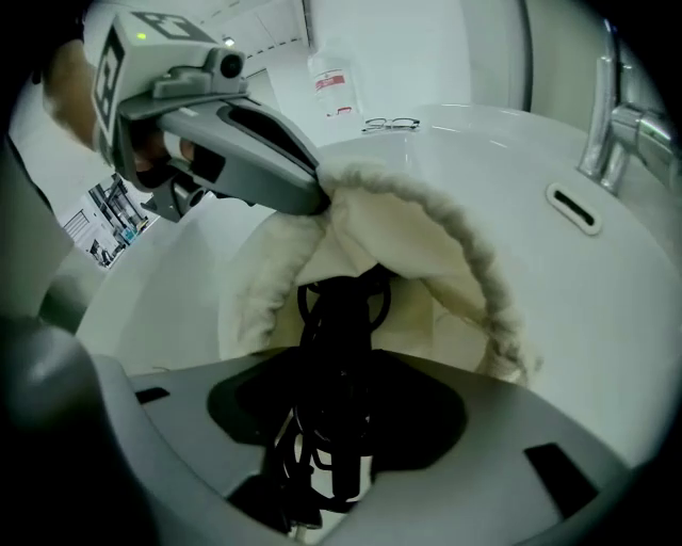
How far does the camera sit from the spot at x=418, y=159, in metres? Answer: 0.234 metres
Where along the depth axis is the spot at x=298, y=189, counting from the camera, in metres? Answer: 0.075 metres
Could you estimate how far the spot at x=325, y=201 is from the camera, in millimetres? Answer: 93 millimetres
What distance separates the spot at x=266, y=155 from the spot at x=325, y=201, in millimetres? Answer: 41 millimetres
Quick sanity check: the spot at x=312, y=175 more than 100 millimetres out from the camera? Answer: No
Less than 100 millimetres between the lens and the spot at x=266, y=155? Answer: Yes
